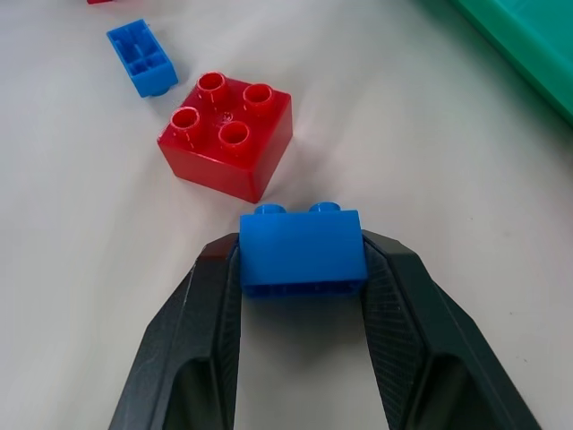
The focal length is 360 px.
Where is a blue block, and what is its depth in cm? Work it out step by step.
Position in the image: (303, 247)
Opposite edges: (240, 251), (364, 247)
Apparent span = √((364 − 240)² + (251 − 247)²) = 124 px
Actual span ≈ 3.0 cm
Depth = focal length × actual span ÷ apparent span = 360 × 3.0 ÷ 124 = 8.7 cm
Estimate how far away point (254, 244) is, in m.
0.088
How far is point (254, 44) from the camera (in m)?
0.153
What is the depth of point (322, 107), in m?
0.133
